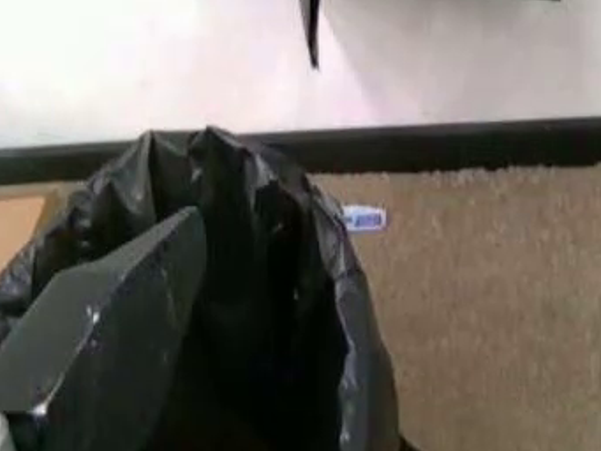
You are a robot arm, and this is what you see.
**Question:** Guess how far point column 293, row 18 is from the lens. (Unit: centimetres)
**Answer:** Looks like 56.7 centimetres.

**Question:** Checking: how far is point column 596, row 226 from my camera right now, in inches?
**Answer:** Somewhere near 21.8 inches.

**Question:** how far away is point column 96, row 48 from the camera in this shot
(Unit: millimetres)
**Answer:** 669 millimetres from the camera.

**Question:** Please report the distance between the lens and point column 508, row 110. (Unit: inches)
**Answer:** It's roughly 22.6 inches from the lens.

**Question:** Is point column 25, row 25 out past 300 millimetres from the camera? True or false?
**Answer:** True.

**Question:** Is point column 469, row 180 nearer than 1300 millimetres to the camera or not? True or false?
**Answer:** True.

